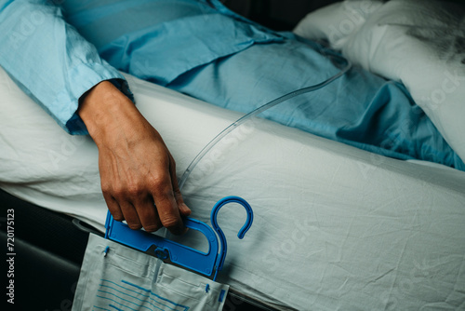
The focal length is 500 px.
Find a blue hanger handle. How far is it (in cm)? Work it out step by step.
Pixel: (178, 249)
Edge pixels: (105, 237), (245, 234)
Span in pixels = sqrt((245 - 105)^2 + (237 - 234)^2) = 140 px
True span: about 16.0 cm
Distance = focal length * true span / span in pixels = 500 * 16.0 / 140 = 57.1 cm
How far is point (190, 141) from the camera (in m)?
0.61
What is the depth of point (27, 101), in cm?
66.2
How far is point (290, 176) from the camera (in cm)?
56.8
